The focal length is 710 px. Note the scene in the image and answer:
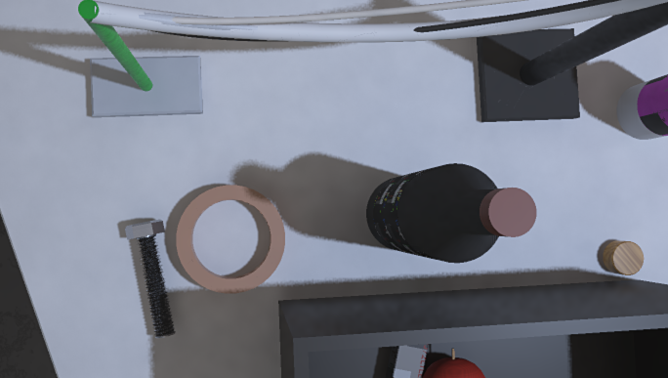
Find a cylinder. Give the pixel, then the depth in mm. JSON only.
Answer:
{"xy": [623, 258], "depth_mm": 730}

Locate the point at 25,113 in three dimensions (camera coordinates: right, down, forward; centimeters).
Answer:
(-29.7, -7.2, 68.3)

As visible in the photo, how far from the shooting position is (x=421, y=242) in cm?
53.2

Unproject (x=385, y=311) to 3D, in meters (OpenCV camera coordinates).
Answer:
(0.043, 0.103, 0.599)

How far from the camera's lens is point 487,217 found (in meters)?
0.427

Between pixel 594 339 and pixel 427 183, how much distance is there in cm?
33.5

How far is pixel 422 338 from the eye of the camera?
0.499m

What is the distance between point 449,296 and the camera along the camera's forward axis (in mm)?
679

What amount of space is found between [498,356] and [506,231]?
0.342m

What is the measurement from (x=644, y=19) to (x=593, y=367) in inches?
15.36

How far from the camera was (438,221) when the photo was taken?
1.654ft

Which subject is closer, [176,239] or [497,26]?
[497,26]

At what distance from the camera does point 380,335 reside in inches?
19.49

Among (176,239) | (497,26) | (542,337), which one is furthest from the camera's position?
(542,337)

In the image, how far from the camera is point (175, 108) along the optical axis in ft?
2.249

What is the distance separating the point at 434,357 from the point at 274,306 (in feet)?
0.555

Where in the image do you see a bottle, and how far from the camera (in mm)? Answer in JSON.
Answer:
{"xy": [447, 213], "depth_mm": 495}

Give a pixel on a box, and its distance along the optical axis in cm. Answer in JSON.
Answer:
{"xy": [404, 375], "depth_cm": 68.6}

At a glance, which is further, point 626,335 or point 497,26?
point 626,335

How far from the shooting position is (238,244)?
0.703 metres
